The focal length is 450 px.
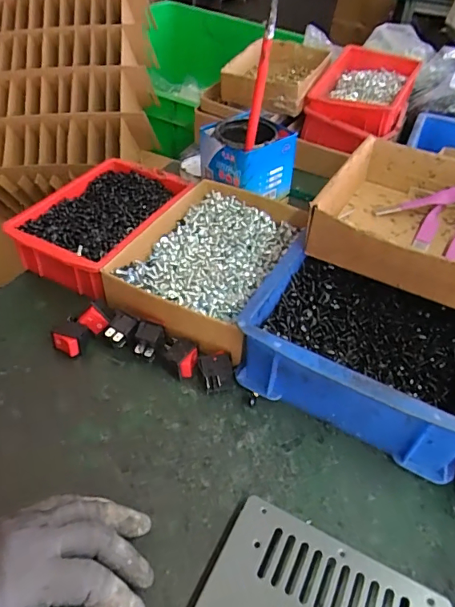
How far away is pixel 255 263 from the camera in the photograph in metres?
0.516

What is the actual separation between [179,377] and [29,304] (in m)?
0.187

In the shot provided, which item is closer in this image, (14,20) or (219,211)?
(219,211)

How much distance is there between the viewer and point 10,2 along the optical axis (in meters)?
0.872

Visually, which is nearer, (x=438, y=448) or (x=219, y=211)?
(x=438, y=448)

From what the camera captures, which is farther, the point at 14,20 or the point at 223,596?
the point at 14,20

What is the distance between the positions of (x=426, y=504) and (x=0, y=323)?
0.425m

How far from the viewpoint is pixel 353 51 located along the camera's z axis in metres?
0.759

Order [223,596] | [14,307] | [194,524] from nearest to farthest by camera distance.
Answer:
[223,596] → [194,524] → [14,307]

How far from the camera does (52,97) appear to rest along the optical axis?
2.650ft

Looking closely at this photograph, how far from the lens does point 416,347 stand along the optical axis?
0.423 meters

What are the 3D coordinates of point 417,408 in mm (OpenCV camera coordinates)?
(135, 75, 318)

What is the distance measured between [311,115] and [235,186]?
0.714ft

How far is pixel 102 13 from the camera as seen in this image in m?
0.813

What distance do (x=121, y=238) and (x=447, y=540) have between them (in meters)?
0.397

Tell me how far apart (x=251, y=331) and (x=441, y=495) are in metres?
0.200

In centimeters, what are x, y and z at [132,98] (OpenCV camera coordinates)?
(-17.5, -37.8, 82.7)

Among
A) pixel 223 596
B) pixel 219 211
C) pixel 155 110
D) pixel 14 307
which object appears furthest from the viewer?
pixel 155 110

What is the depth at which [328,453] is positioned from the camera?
380 mm

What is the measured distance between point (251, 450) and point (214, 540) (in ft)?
0.252

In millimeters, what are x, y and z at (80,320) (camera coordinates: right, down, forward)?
(-144, 17, 437)

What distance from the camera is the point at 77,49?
0.808 meters

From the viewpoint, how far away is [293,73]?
2.488 feet
